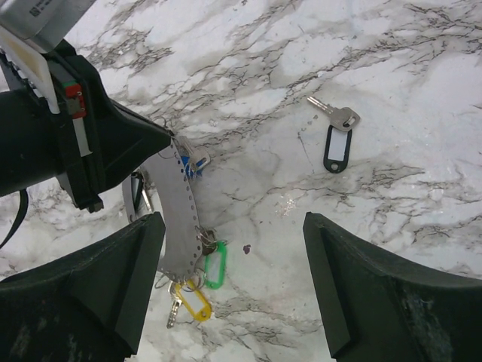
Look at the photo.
how big is the green tag seen at <216, 259> lengthwise
Answer in millimeters. Tell me briefly.
Around 47 millimetres long.

From the yellow tag seen at <196, 303>, how far is the green tag seen at <216, 259>, in millimeters? Tell me briefly.
About 50 millimetres.

